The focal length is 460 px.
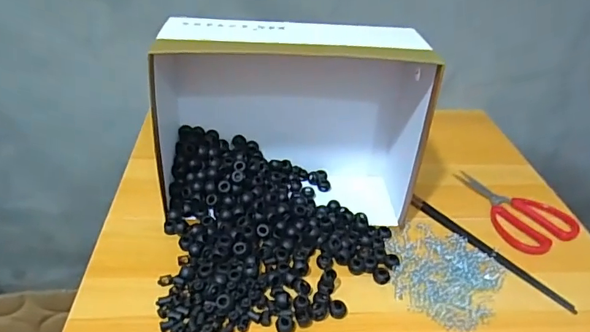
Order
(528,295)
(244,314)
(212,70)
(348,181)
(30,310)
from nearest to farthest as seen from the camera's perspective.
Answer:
(244,314)
(528,295)
(212,70)
(348,181)
(30,310)

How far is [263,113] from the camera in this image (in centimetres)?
60.2

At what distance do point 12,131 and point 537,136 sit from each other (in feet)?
3.197

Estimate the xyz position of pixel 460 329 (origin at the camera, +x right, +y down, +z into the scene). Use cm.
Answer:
(16.1, 15.9, 45.2)

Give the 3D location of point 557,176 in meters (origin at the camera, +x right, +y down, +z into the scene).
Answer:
(0.548, 0.022, 0.973)

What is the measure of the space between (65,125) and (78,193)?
0.480 ft

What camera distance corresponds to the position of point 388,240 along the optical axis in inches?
21.62

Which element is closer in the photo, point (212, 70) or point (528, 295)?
point (528, 295)

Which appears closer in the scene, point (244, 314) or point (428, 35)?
point (244, 314)

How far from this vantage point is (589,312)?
0.486 metres

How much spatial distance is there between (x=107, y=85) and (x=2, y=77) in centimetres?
18.2

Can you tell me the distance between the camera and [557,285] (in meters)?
0.511

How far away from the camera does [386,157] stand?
2.055ft

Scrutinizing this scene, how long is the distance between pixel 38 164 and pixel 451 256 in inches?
28.66

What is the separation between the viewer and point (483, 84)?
0.815 m

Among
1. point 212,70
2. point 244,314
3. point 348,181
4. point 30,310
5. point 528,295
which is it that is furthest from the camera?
point 30,310

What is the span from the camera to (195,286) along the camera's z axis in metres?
0.467

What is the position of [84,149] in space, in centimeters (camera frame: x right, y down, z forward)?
(-36.8, -2.9, 80.0)

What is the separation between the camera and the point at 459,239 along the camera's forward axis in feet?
1.823

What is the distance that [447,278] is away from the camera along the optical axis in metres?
0.501

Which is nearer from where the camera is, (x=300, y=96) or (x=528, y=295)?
(x=528, y=295)

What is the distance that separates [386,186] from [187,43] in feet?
1.062

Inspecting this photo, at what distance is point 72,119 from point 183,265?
41.7 cm
